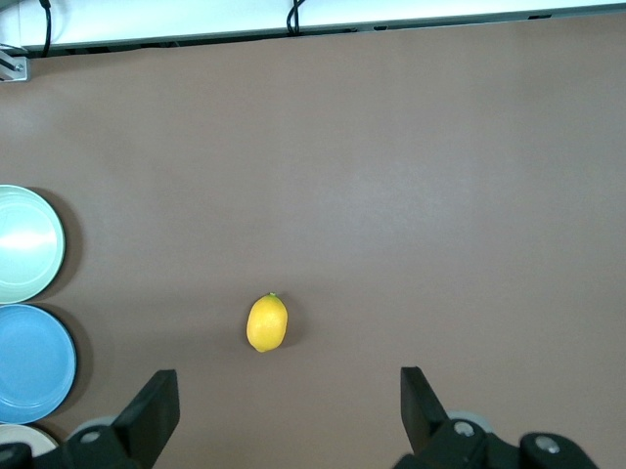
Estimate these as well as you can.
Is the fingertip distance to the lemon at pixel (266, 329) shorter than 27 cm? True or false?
False.
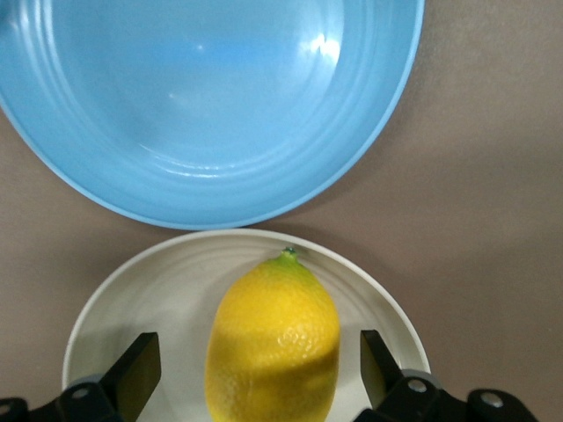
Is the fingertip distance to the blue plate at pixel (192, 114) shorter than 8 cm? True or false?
False.
